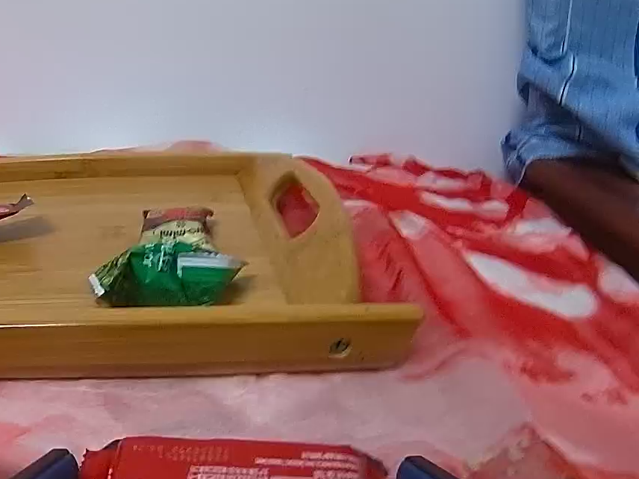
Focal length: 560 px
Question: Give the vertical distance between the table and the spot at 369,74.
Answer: 4.5 cm.

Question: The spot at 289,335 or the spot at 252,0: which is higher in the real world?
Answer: The spot at 252,0.

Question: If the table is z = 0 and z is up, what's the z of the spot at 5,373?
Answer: 0.0 cm.

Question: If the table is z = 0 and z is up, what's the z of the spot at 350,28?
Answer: 9.7 cm.

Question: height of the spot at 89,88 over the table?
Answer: 1.6 cm.

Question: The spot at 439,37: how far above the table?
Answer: 10.2 cm.

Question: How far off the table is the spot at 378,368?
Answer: 0.0 cm.

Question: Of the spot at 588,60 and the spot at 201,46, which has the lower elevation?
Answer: The spot at 201,46.

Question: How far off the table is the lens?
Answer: 13.2 cm.

